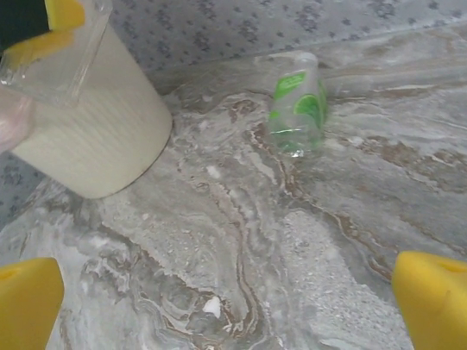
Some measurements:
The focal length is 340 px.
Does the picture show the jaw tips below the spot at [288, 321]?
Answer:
No.
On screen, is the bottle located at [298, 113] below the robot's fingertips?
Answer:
No.
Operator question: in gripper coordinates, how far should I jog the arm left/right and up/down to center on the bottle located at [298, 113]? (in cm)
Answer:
The sideways and vertical offset from the gripper's axis to the bottle located at [298, 113] is 8.2 cm to the right and 5.7 cm down.
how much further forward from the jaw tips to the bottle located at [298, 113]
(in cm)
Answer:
Estimated 28.3 cm.
